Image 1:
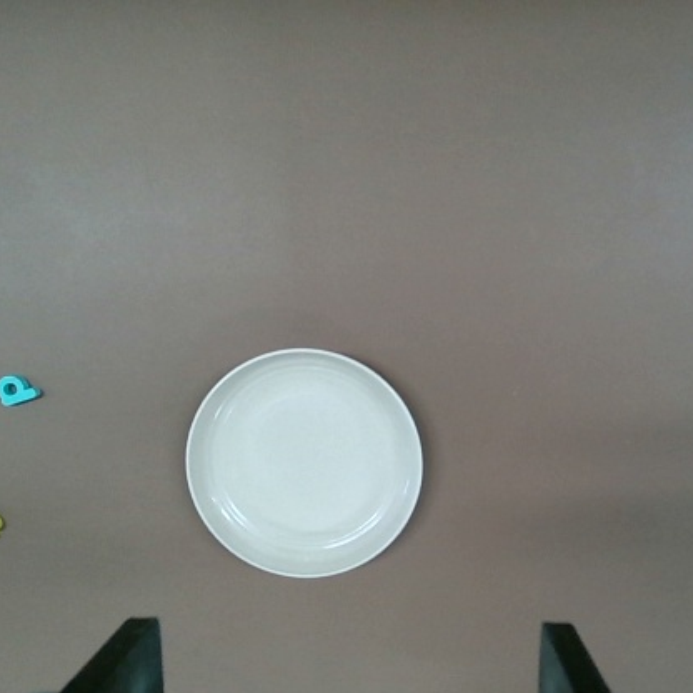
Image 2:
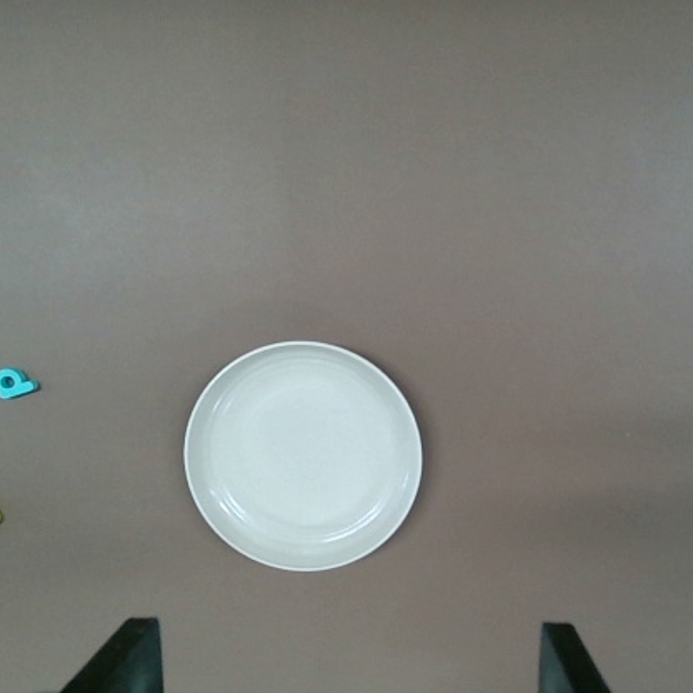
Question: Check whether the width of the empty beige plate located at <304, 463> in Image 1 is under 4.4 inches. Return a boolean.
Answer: False

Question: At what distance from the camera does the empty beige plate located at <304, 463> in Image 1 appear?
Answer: Looking through the camera, the empty beige plate located at <304, 463> in Image 1 is about 22.0 inches away.

